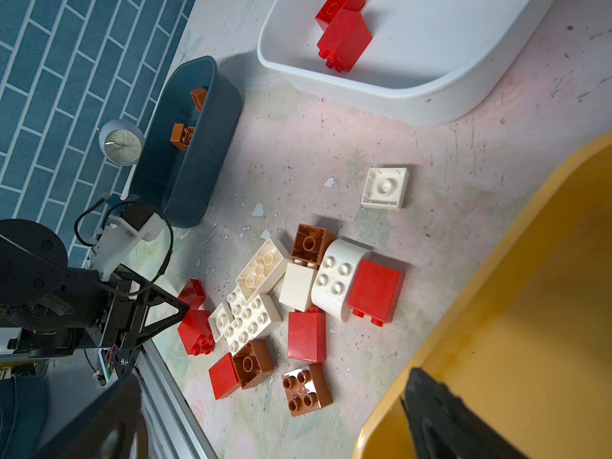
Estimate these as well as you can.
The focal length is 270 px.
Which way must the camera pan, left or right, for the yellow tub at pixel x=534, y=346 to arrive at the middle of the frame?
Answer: Right
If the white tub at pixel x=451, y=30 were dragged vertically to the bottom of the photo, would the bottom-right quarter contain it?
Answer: Yes
